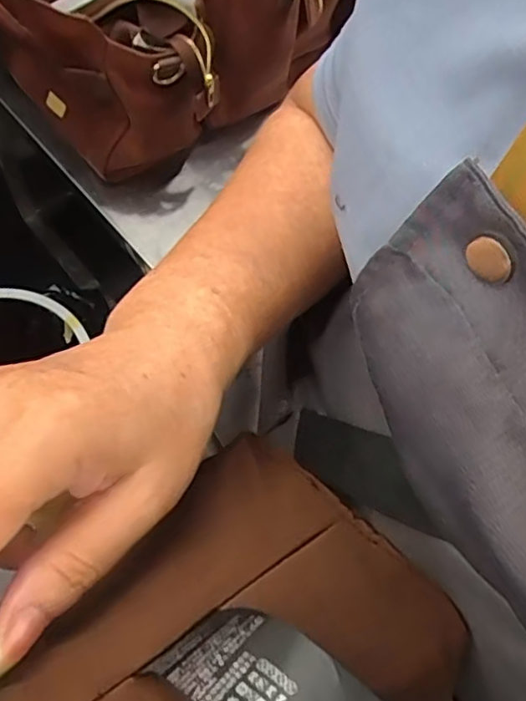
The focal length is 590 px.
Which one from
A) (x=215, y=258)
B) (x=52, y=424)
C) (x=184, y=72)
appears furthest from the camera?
(x=184, y=72)

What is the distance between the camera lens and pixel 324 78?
12.29 inches

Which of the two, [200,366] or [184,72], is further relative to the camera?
[184,72]

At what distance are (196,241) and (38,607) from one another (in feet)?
0.542

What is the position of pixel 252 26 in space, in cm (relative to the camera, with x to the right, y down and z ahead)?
(-1.0, -29.9, 52.9)

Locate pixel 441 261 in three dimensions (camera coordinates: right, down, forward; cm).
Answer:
(5.5, -2.8, 18.8)

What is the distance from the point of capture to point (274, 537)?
24.3cm

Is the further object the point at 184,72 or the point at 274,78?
the point at 274,78

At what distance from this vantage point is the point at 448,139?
194 millimetres

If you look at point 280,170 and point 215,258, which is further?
point 280,170

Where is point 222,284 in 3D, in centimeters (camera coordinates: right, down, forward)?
(-1.7, -2.8, 24.7)

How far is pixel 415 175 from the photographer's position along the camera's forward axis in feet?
0.636

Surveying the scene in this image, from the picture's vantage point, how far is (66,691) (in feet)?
0.574

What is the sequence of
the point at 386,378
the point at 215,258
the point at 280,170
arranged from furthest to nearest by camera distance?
the point at 280,170 → the point at 215,258 → the point at 386,378

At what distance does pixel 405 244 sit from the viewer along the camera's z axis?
0.195 meters

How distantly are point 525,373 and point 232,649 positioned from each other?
11.5 centimetres

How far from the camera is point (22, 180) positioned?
1.022m

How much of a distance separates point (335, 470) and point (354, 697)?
126mm

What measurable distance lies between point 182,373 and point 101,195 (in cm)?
43.7

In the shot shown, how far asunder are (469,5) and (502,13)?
12 millimetres

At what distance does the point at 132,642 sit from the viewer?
193 mm

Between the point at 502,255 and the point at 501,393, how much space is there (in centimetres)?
3.9

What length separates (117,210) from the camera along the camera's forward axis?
1.926 ft
